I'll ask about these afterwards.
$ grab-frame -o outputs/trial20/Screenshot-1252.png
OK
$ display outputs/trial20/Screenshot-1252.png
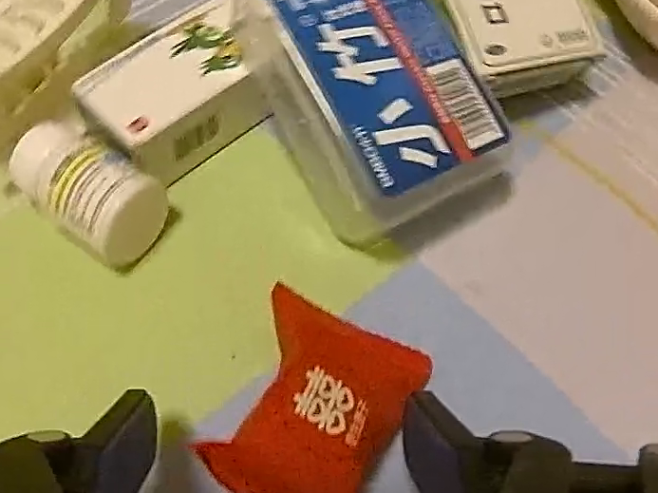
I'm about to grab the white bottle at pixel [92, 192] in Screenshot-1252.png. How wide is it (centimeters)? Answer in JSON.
{"answer_cm": 3}

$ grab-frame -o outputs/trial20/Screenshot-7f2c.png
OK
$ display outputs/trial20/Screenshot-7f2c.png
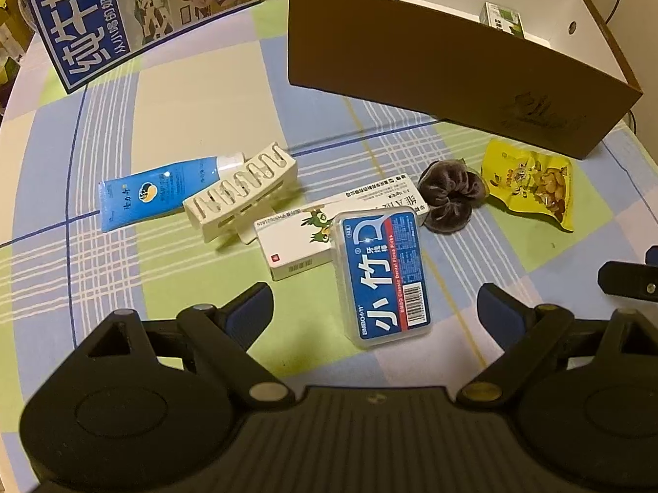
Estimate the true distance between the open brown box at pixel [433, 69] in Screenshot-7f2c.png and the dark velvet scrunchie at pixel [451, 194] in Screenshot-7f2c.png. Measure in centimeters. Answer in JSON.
{"answer_cm": 12}

